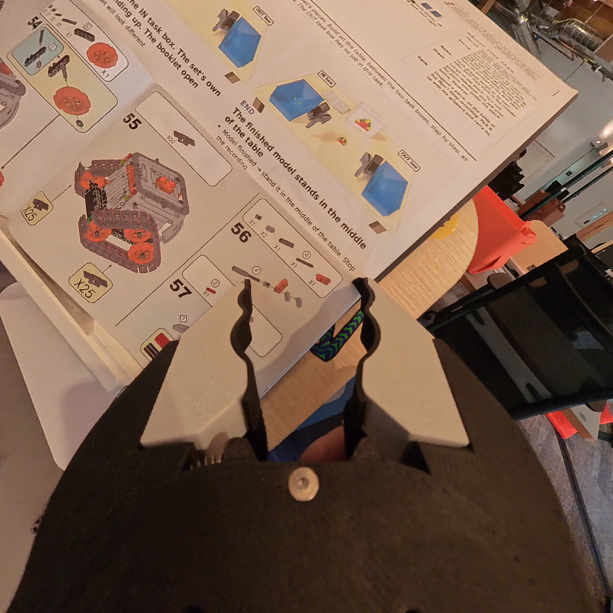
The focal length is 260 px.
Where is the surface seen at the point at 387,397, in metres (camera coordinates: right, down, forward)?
(0.022, 0.025, 0.071)

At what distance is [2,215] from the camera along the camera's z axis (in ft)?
0.494

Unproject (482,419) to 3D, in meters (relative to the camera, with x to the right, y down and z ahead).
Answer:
(0.045, 0.029, 0.065)

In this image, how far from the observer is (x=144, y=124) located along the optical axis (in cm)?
15.7

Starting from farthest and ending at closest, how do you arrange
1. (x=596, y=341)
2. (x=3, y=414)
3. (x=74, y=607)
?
(x=596, y=341) > (x=3, y=414) > (x=74, y=607)

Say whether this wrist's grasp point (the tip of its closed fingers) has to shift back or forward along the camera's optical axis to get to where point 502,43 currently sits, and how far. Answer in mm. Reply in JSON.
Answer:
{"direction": "forward", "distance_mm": 37}

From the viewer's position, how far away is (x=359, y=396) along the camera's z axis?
0.074 meters

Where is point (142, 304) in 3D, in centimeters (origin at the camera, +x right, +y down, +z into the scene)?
(-9.3, -0.1, 14.7)

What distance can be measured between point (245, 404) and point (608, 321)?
1140 millimetres

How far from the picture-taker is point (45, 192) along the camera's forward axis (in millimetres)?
152

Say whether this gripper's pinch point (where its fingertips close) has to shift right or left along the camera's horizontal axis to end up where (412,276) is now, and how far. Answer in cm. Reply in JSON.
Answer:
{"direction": "right", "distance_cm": 6.1}

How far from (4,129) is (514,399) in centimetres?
142.4

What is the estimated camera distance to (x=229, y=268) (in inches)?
5.86

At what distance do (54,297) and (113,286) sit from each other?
0.029 metres

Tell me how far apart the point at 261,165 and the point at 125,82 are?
9.6 cm

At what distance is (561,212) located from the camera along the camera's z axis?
2.876m

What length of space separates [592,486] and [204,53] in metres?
3.454

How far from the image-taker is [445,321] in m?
1.180

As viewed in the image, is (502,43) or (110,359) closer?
(110,359)

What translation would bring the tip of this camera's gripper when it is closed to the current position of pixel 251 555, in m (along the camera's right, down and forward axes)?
(-0.009, 0.054, -0.112)

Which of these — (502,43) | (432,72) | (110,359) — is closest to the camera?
(110,359)

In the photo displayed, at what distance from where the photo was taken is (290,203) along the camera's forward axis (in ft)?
0.499

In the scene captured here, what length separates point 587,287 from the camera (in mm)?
782

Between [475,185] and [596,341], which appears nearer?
[475,185]

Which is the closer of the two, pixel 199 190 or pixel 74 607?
pixel 74 607

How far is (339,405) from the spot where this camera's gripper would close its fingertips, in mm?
85

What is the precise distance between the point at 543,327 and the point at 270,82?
1160 mm
